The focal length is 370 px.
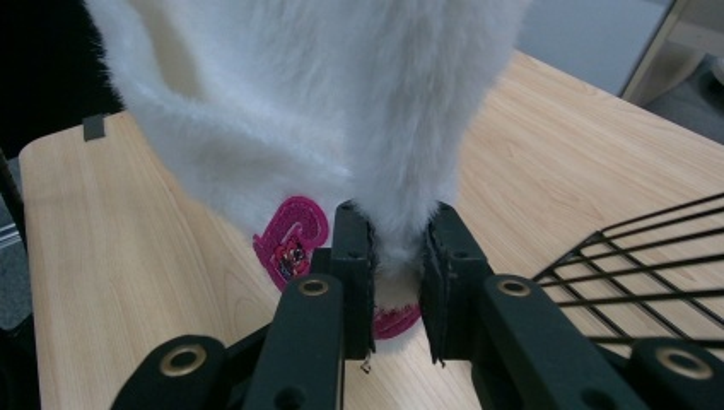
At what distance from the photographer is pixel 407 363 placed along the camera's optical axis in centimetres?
23.6

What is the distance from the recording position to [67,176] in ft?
1.175

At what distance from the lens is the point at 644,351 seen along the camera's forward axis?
0.174 feet

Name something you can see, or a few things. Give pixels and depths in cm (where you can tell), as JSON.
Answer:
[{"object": "rack", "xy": [641, 263], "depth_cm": 27.8}, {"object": "hat", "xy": [342, 103]}]

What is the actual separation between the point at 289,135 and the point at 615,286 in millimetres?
267

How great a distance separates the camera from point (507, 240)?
299mm

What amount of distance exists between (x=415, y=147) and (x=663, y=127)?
1.463 feet

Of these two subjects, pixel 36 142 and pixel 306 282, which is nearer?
pixel 306 282

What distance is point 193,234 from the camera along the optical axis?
1.010 feet

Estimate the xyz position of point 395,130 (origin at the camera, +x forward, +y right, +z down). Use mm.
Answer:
(84, 8, -17)

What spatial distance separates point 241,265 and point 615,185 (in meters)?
0.336

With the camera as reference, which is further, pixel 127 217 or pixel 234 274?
pixel 127 217

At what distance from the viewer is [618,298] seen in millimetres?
246

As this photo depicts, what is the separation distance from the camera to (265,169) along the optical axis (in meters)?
0.125

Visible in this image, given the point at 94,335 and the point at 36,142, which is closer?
the point at 94,335

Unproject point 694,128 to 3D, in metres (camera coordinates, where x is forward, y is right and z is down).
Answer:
(1.339, 1.209, -0.275)

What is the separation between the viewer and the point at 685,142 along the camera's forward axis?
37.8 centimetres

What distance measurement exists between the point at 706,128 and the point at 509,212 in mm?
1540
